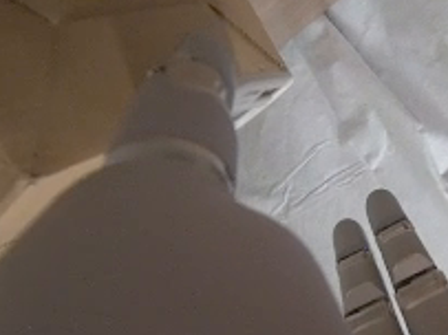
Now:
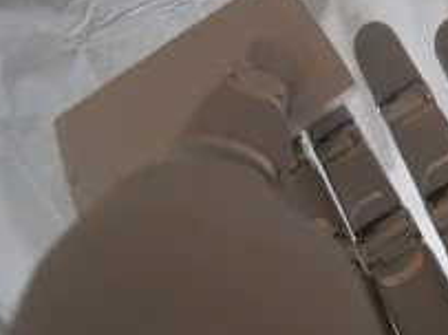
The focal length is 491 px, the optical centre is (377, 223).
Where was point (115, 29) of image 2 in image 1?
[306, 203]
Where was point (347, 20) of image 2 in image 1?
out of view
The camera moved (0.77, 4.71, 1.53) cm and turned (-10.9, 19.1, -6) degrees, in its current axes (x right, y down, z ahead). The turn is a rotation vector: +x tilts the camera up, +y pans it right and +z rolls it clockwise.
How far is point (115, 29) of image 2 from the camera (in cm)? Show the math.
Match in image 1: (306, 203)
Lens distortion: small, but non-square pixels can throw off triangulation
Depth by eye ~ 65.2 cm
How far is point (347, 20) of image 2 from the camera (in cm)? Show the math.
Match in image 1: out of view, so can't triangulate
Depth by eye ~ 61.9 cm
